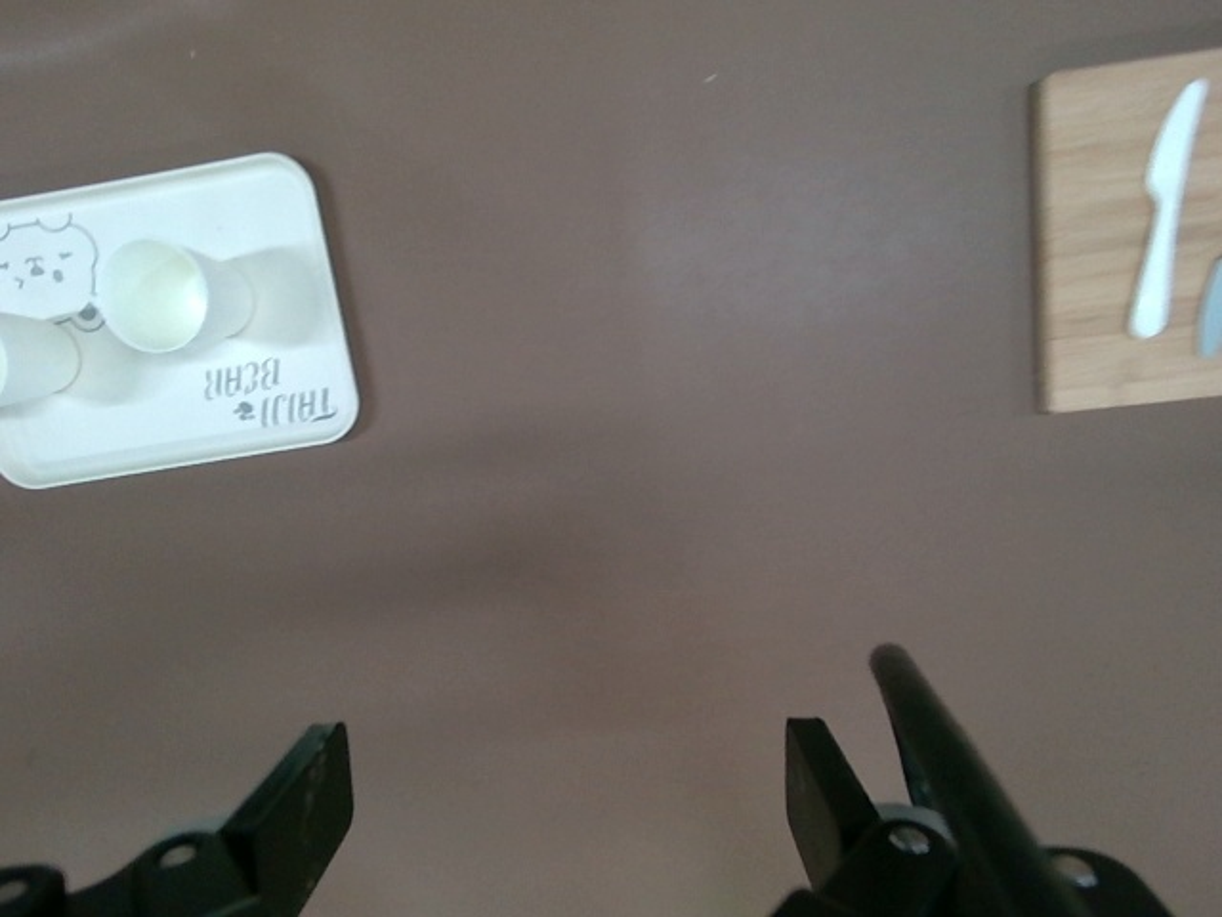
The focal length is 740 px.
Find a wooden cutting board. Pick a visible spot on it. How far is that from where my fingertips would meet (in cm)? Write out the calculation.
Where the fingertips would meet: pixel (566, 730), depth ≈ 16.4 cm
Wooden cutting board: pixel (1100, 249), depth ≈ 52.6 cm
Forward = object depth − fingertip depth = 52.6 − 16.4 = 36.2 cm
Right of the fingertips ≈ 35.9 cm
Down from the fingertips ≈ -21.2 cm
Total distance = √(forward² + right² + down²) = √(36.2² + 35.9² + (-21.2)²) = 55.2 cm
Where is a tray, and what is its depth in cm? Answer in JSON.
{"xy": [193, 432], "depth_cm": 59.0}
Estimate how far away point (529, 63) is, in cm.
53.5
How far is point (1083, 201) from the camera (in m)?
0.521
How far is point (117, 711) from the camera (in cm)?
63.9
